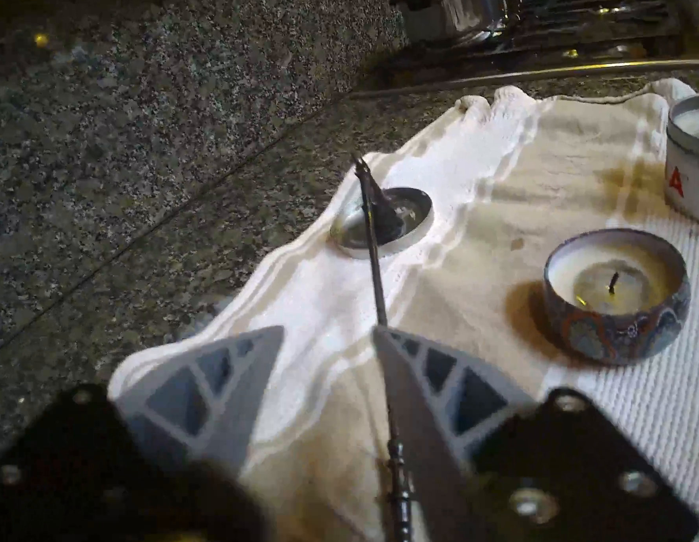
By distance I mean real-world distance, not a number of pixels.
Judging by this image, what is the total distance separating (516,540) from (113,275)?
0.471 meters

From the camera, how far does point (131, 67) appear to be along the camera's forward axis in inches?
16.30

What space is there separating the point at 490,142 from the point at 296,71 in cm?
40.1

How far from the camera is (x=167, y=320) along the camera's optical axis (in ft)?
1.027

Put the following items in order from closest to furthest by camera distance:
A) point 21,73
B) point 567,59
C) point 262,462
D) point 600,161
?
point 262,462
point 600,161
point 21,73
point 567,59

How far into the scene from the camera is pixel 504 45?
1.659 ft

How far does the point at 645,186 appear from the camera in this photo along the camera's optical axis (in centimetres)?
23.5

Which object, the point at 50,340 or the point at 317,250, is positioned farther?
the point at 50,340

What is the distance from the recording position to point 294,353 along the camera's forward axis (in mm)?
229

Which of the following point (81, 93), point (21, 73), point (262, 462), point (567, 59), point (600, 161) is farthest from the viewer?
point (567, 59)

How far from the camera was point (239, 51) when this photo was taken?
20.42 inches

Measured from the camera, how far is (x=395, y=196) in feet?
1.034

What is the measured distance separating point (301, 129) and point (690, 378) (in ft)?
1.906

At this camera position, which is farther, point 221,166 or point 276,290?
point 221,166

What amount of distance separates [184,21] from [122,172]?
0.734ft

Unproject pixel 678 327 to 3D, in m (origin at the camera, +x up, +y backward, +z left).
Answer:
(-0.025, -0.140, -0.130)

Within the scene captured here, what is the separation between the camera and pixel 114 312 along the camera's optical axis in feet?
1.150

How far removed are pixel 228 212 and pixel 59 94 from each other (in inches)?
9.39

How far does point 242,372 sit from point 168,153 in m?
0.474

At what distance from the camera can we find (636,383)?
0.152 m

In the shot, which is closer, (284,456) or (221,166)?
(284,456)

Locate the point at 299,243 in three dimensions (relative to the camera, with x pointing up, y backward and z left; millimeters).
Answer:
(22, -321, 41)

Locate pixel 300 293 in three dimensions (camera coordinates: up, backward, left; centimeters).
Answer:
(-1.7, -27.2, 3.4)
